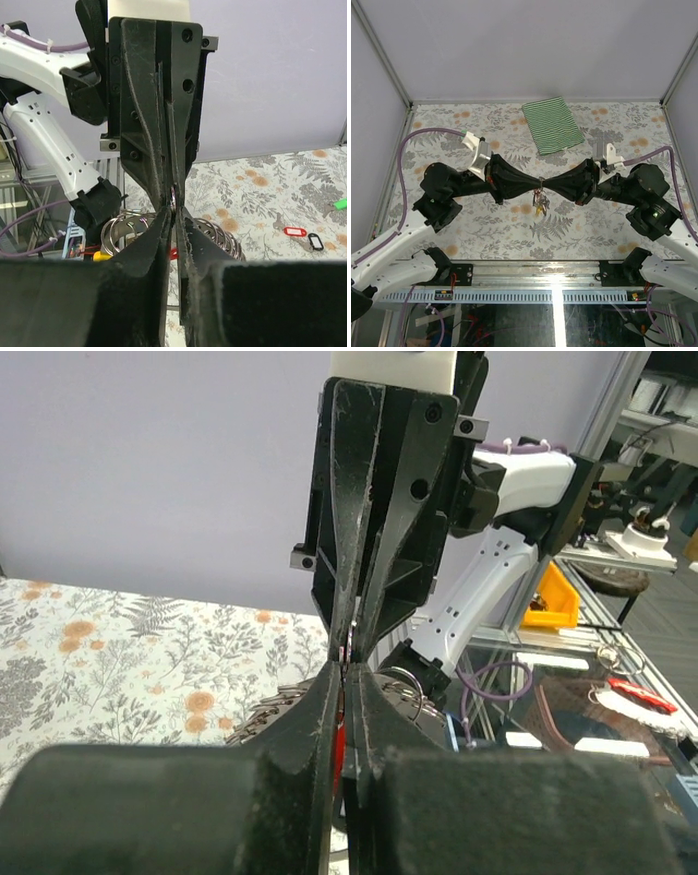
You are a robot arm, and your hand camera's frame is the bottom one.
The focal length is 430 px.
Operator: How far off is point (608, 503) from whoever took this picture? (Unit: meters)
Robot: Close to 1.229 m.
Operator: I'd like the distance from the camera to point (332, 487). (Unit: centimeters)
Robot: I'd estimate 18.1 cm.
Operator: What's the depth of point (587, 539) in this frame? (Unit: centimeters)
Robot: It's roughly 134.9 cm from the lens.
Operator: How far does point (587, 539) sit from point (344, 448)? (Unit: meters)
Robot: roughly 1.405 m
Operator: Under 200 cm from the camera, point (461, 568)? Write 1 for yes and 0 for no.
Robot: 1
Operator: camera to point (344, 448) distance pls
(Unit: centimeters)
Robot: Maybe 18.0 cm.
